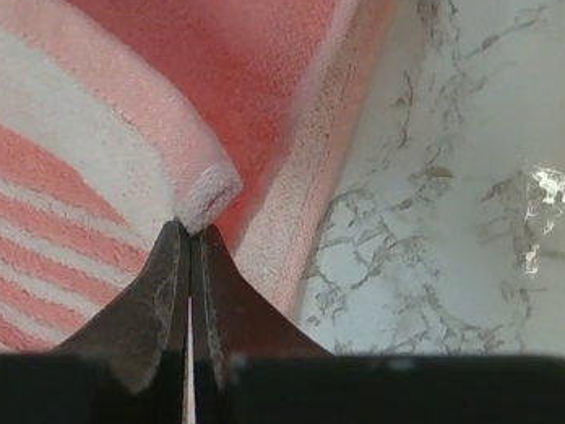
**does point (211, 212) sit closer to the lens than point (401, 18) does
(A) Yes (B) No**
A

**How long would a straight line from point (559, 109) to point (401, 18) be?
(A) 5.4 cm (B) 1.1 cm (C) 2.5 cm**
A

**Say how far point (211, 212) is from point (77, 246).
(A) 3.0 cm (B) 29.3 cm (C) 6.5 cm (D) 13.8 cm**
D

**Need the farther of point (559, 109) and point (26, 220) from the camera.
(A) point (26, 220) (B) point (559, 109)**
A

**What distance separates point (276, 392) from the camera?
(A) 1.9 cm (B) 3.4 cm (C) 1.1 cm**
B

